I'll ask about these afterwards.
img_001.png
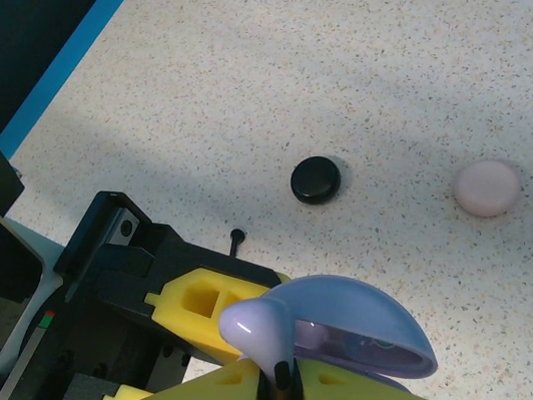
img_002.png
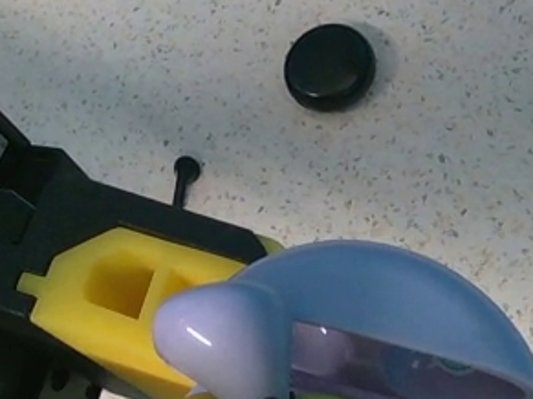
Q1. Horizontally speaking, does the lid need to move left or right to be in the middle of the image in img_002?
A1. left

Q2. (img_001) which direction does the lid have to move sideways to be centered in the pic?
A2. left

